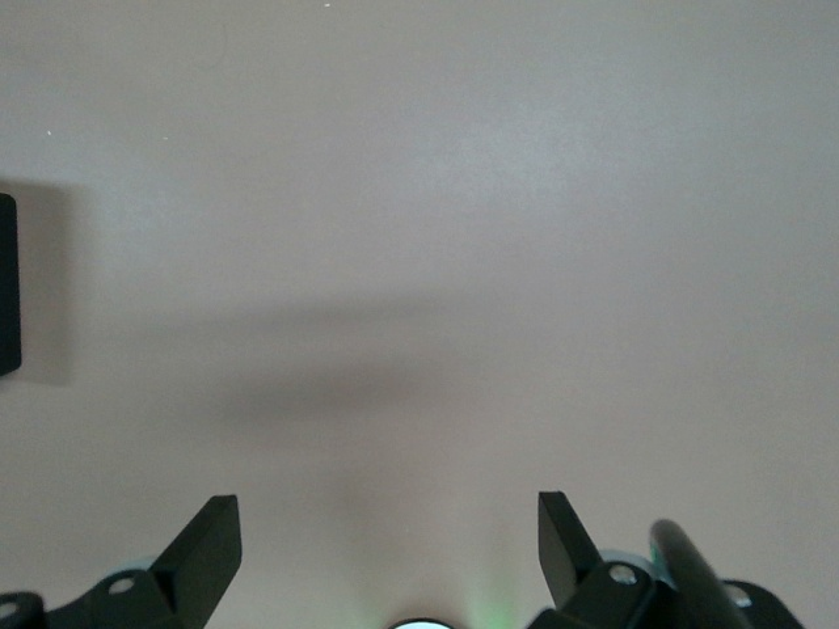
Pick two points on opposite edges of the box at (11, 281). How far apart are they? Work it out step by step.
Real size: about 21.9 cm
Edge pixels: (11, 195), (11, 371)
Size in pixels = 371 - 195 = 176 px
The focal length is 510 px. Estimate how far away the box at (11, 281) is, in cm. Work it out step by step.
Distance = focal length * real size / size in pixels = 510 * 21.9 / 176 = 63.5 cm
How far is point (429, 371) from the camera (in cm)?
63.4
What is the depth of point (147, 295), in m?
0.63
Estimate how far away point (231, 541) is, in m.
0.15
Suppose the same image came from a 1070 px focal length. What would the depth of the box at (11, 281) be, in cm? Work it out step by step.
Distance = focal length * real size / size in pixels = 1070 * 21.9 / 176 = 133.1 cm
